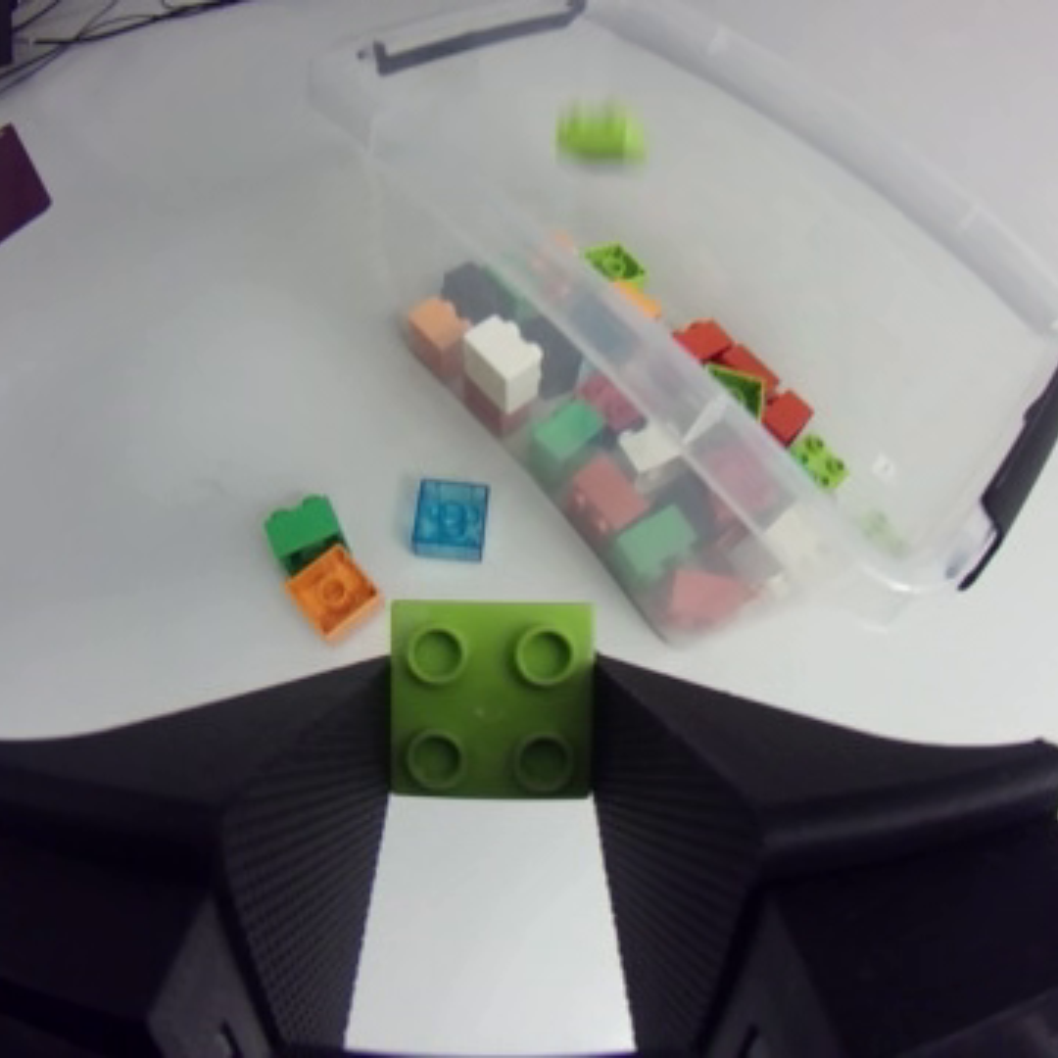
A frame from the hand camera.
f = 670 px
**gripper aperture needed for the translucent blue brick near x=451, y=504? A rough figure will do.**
32 mm

